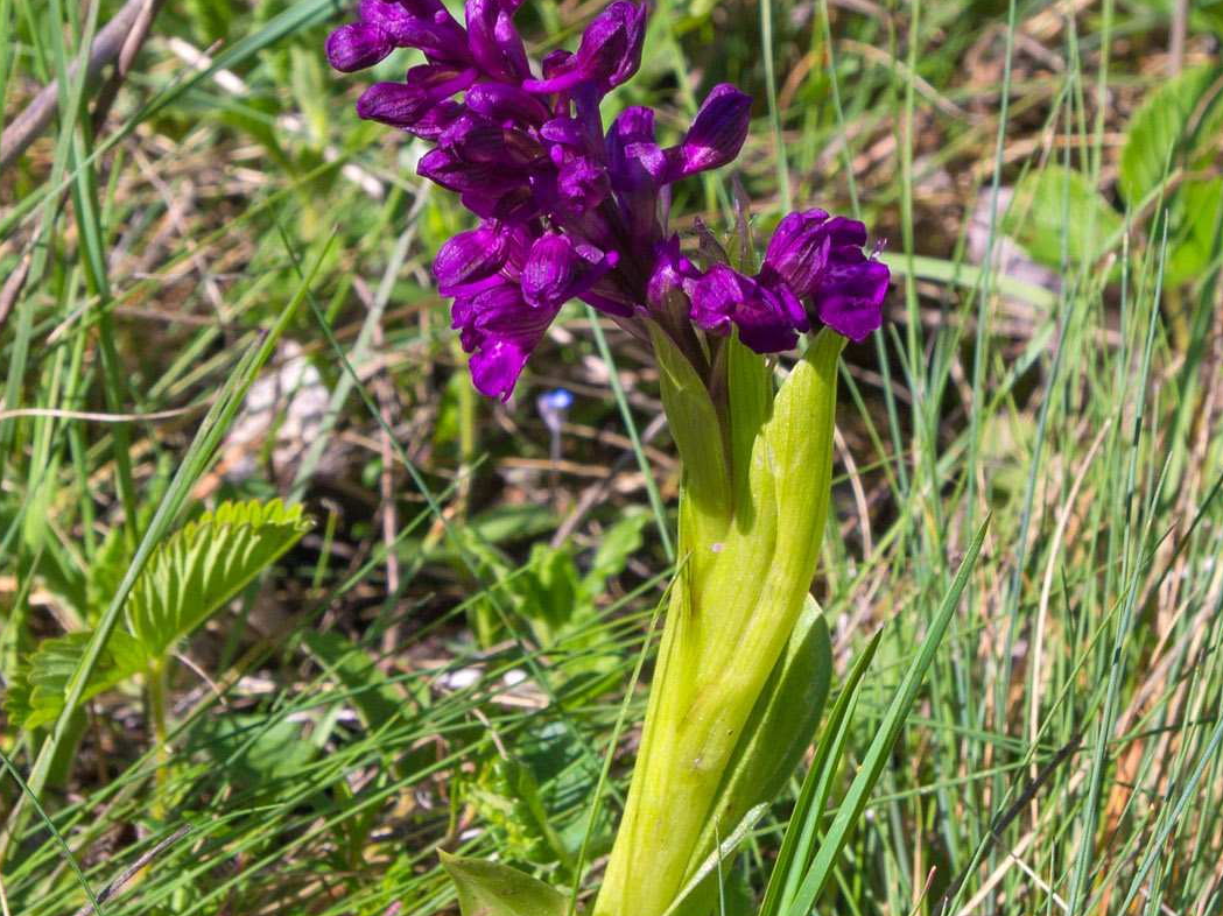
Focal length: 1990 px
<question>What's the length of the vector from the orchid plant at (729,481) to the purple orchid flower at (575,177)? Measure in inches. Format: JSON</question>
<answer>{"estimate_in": 1.6}</answer>
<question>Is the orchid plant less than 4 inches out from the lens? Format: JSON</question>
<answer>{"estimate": false}</answer>
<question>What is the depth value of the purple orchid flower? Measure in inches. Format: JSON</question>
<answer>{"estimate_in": 9.0}</answer>
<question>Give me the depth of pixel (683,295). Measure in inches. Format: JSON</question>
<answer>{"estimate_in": 9.2}</answer>
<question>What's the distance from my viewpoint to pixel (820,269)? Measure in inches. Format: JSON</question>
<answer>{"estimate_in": 9.1}</answer>
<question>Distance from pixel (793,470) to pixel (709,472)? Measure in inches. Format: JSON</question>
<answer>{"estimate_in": 0.4}</answer>
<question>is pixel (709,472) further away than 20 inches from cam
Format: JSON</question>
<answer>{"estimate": false}</answer>
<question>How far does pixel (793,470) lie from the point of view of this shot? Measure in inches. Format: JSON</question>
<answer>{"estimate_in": 9.2}</answer>
